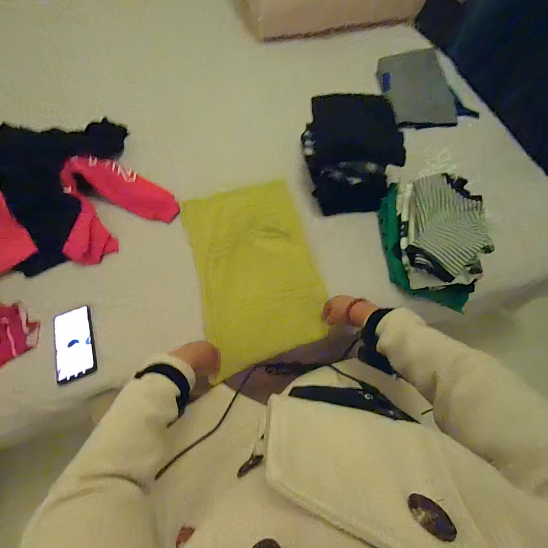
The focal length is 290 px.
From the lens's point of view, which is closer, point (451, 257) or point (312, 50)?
point (451, 257)

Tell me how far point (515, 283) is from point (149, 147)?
5.324 ft

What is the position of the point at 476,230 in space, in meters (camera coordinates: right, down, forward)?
(0.438, -0.094, 0.627)

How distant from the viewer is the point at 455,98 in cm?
101.2

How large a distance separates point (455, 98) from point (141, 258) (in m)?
1.169

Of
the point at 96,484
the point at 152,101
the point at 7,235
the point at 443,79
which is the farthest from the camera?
the point at 152,101

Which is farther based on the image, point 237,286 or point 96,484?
point 237,286

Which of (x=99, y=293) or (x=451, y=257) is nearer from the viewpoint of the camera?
(x=451, y=257)

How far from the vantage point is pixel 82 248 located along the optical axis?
72.0 cm

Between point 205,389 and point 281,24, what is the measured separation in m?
1.524

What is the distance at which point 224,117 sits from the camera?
59.69 inches

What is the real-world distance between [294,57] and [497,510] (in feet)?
5.495

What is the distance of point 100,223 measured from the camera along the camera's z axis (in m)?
0.749

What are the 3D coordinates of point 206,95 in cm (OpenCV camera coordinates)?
(-34.1, -90.7, 147.3)

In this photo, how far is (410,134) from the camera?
0.925 metres

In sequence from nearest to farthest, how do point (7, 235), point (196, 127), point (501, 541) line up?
1. point (501, 541)
2. point (7, 235)
3. point (196, 127)

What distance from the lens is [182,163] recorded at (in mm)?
1467

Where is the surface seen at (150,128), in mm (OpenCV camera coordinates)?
(-567, -669, 1330)

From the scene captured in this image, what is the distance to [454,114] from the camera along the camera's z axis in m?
1.018

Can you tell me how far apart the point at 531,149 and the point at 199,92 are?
1.895 m

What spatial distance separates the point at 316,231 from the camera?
0.791 metres

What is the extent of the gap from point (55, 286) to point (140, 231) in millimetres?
235

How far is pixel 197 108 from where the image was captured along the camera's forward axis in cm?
144.3
